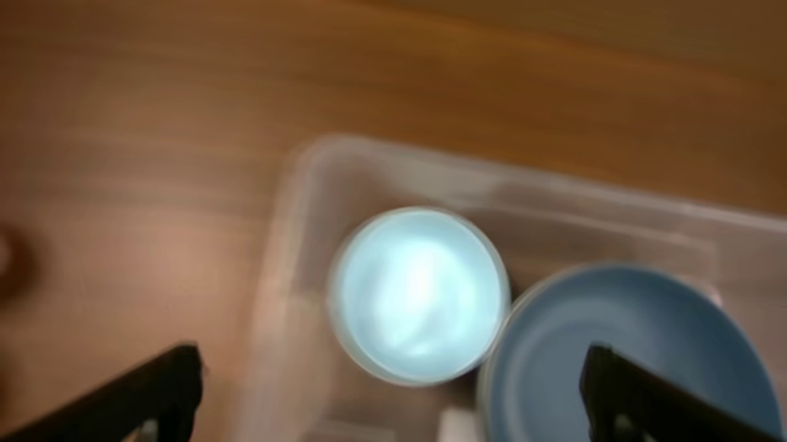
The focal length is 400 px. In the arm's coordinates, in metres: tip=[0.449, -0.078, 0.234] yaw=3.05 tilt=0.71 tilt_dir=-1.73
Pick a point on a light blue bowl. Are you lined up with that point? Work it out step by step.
Light blue bowl: at (419, 298)
Spot straight below the gripper: (375, 335)
Error right in the picture ≈ 0.035 m
Error up in the picture ≈ 0.028 m
Picture right, in the arm's axes = (cos(yaw), sin(yaw)) = (cos(3.05), sin(3.05)) = (-0.996, 0.091)
Picture up, in the arm's axes = (-sin(yaw), cos(yaw)) = (-0.091, -0.996)
Move = error right * picture right + error up * picture up = 0.035 * (-0.996, 0.091) + 0.028 * (-0.091, -0.996) = (-0.037, -0.025) m
Goal = tip + move = (0.449, -0.078) + (-0.037, -0.025) = (0.412, -0.103) m
Distance to move = sqrt((-0.037)^2 + (-0.025)^2) = 0.045 m
Lined up (within 0.02 m)? 0.045 >= 0.02, so no
